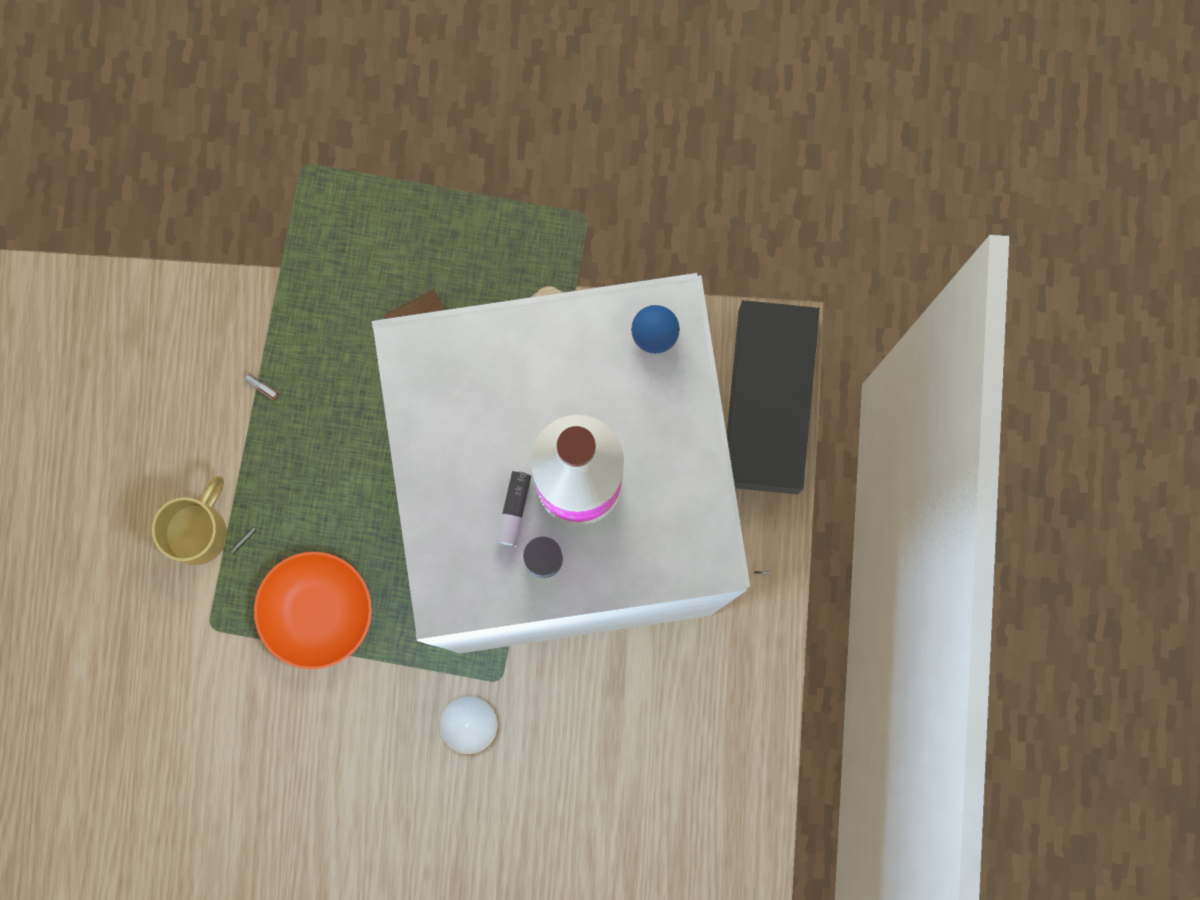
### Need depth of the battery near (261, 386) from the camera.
Around 8.6 feet

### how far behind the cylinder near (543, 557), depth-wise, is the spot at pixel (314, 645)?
Around 2.2 feet

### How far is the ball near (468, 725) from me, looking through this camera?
Around 8.2 feet

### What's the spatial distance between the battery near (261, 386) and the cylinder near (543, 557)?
Around 2.6 feet

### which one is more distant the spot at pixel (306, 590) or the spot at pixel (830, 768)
The spot at pixel (830, 768)

